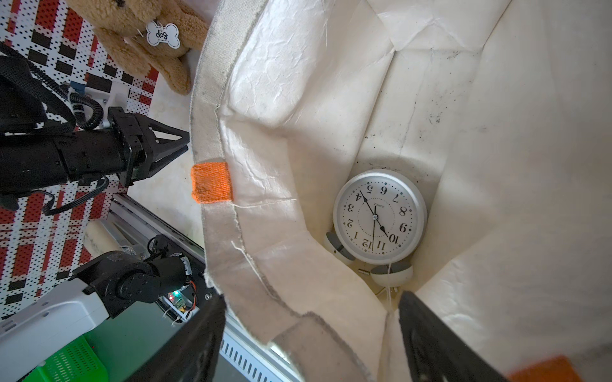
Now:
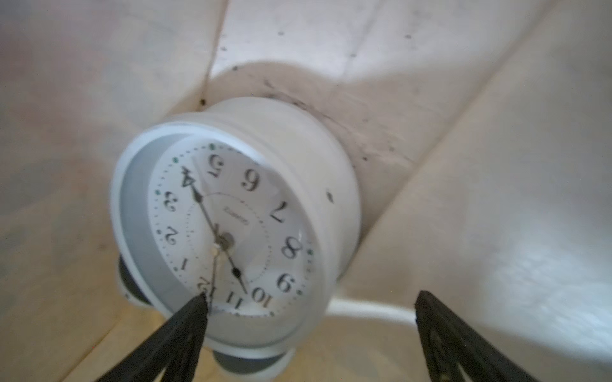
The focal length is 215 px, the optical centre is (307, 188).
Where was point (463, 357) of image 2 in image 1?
on the gripper
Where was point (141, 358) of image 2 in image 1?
on the gripper
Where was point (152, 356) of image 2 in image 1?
on the gripper
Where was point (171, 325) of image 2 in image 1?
on the gripper
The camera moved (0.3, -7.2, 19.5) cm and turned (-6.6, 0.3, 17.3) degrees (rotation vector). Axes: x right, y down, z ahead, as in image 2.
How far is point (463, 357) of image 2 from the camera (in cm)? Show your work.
Same point in image 1: it moves with the camera, so can't triangulate
Depth by eye ≈ 6.8 cm
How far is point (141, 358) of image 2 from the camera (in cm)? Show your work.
Same point in image 1: it moves with the camera, so can't triangulate
Depth by eye ≈ 6.2 cm
